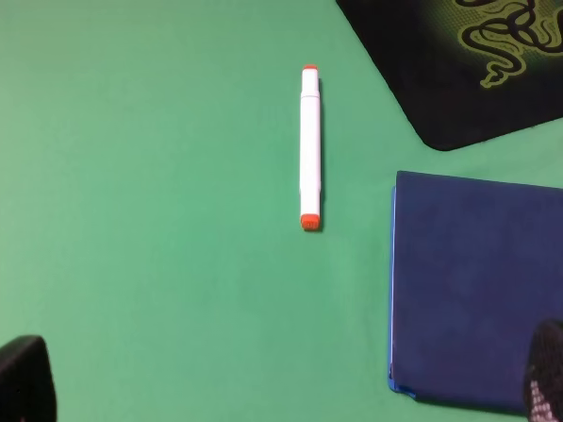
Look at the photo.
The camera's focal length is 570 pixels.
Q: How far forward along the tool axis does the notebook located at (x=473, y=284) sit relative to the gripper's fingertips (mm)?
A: 226 mm
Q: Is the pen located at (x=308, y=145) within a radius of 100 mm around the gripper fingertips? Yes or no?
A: no
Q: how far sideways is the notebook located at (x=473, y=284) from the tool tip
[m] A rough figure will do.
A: right 0.13 m
